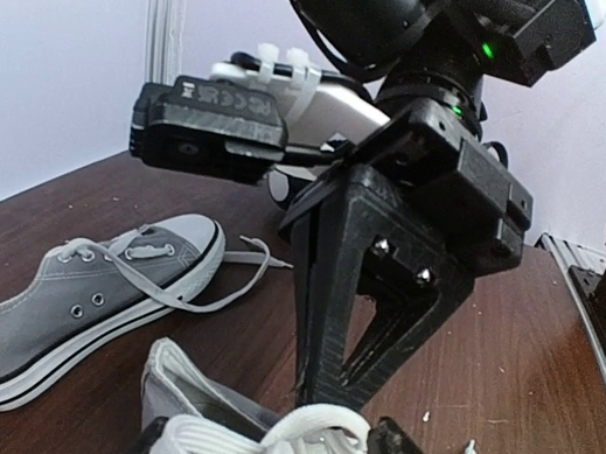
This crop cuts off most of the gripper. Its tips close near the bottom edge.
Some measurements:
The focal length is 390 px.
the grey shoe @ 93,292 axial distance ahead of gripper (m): 0.132
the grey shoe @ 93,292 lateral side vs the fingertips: left
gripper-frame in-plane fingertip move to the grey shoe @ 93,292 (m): 0.115 left; 0.043 down
